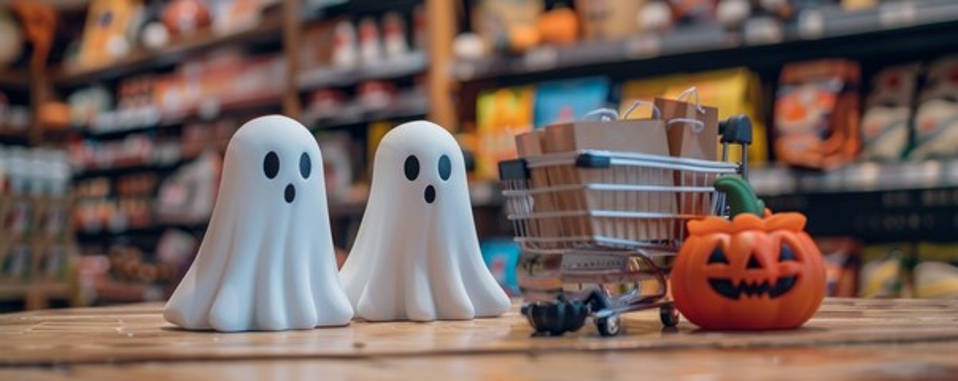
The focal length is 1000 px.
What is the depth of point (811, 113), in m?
2.504
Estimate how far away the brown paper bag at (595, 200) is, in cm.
96.7
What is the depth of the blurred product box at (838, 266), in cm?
257.4
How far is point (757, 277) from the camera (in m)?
0.917
